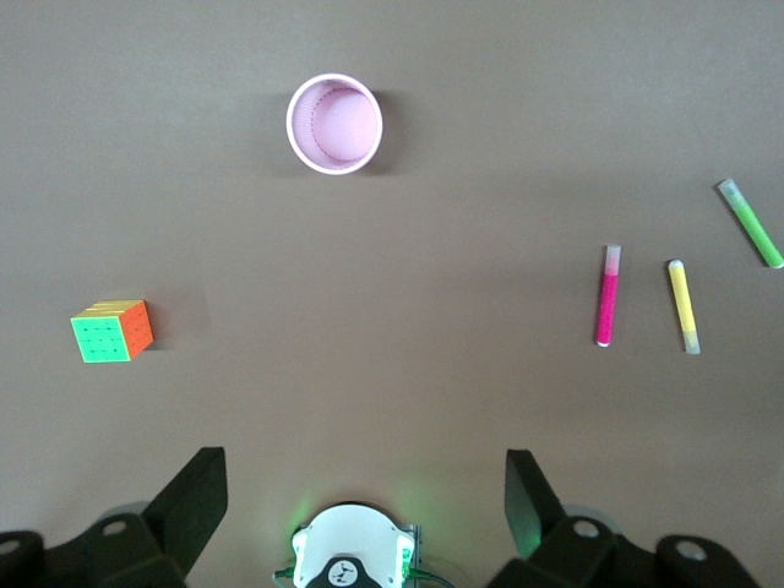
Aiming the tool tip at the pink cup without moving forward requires 6 cm left and 23 cm up.
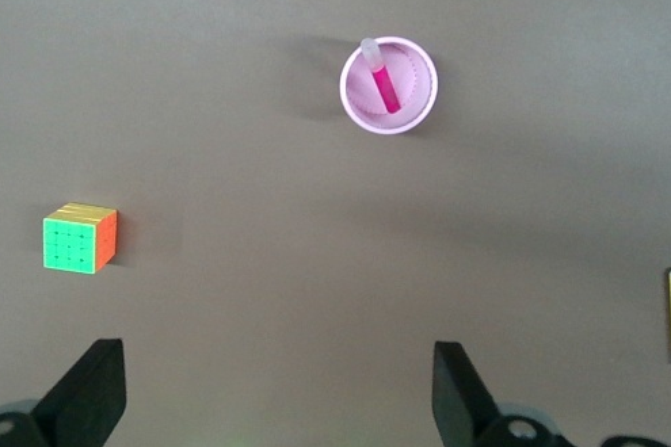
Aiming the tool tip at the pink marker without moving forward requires 6 cm right and 15 cm up.
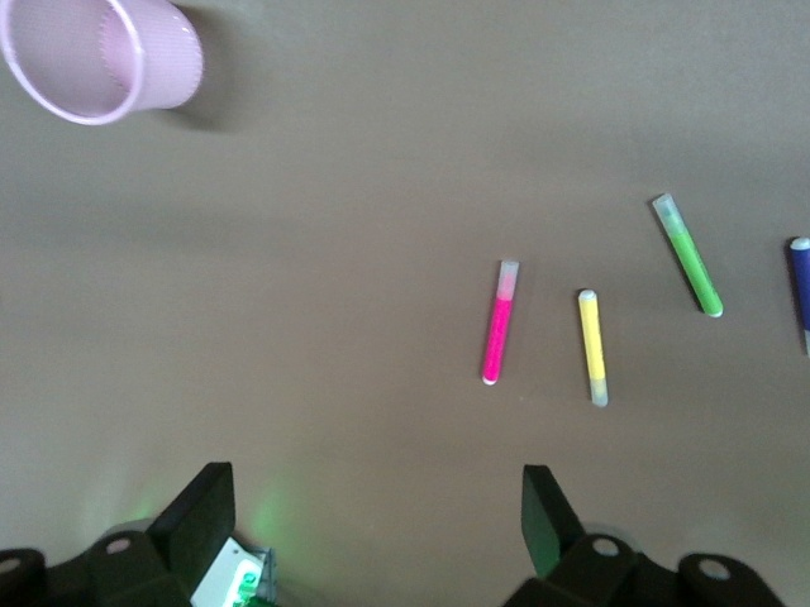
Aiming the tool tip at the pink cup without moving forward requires 23 cm left and 24 cm up.
